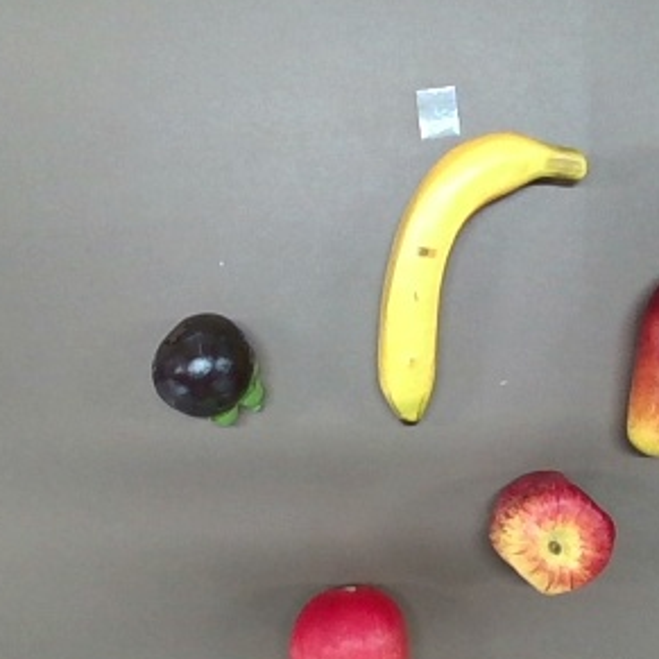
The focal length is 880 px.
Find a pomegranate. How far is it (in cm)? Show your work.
Pixel: (349, 637)
Edges: (291, 655), (408, 655)
Size in the image = 408 - 291 = 117 px
Physical size ≈ 7.1 cm
Depth = focal length × physical size / size in the image = 880 × 7.1 / 117 = 53.4 cm
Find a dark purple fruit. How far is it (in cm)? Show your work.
Pixel: (202, 372)
Edges: (195, 314), (212, 417)
Size in the image = √((212 - 195)² + (417 - 314)²) = 104 px
Physical size ≈ 6.1 cm
Depth = focal length × physical size / size in the image = 880 × 6.1 / 104 = 51.6 cm
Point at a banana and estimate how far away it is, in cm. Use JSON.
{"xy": [494, 164], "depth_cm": 49.7}
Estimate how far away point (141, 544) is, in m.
0.581
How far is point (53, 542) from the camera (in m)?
0.583
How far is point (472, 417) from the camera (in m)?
0.559
